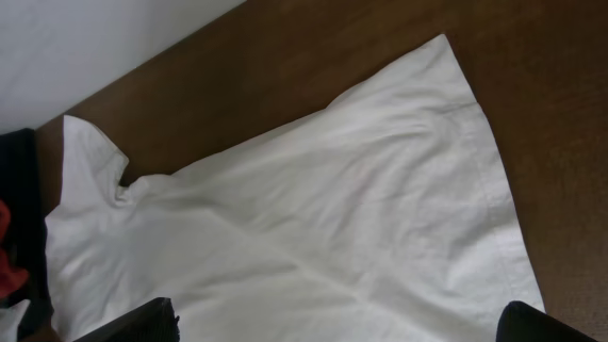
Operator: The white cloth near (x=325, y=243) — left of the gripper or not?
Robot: yes
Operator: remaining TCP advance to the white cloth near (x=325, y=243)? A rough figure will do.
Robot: 22 cm more.
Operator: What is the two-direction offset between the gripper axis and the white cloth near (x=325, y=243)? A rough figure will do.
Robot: Shift 1 cm to the left and 12 cm down.
